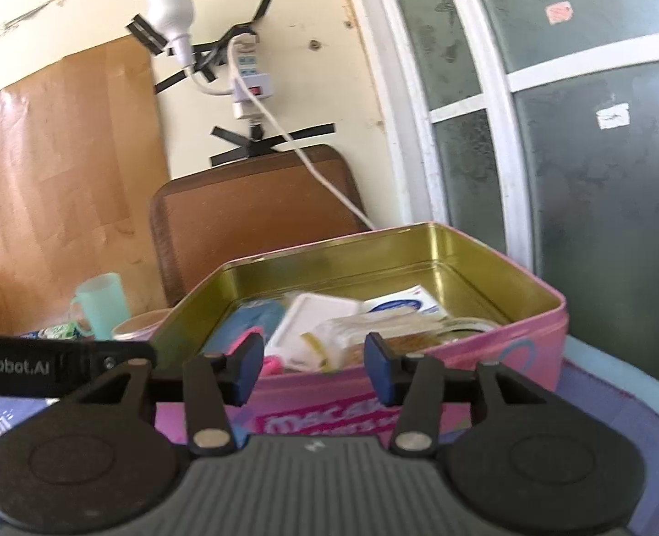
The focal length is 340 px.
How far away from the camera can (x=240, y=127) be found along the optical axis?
55.7 cm

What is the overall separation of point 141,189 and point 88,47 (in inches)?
13.07

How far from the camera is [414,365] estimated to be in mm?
96

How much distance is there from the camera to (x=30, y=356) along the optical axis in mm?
81

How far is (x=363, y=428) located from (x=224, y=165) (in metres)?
0.499

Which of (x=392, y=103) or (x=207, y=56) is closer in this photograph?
(x=207, y=56)

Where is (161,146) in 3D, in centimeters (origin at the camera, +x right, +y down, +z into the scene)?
(-29.2, -21.2, 51.9)

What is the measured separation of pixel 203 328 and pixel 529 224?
40.3 centimetres

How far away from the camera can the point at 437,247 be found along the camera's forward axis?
1.504ft

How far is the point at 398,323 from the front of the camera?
0.247 m

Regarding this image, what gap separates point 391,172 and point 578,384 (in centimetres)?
53.9

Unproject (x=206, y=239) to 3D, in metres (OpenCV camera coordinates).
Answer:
(-0.204, -0.047, 0.543)

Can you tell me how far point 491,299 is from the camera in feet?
1.026

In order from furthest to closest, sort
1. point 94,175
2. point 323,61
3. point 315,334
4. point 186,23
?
point 323,61
point 94,175
point 186,23
point 315,334

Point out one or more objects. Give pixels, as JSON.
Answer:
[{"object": "clear snack bag", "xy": [368, 328]}]

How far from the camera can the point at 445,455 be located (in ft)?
0.175

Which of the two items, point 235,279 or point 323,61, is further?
point 323,61

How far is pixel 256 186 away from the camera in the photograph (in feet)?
1.822
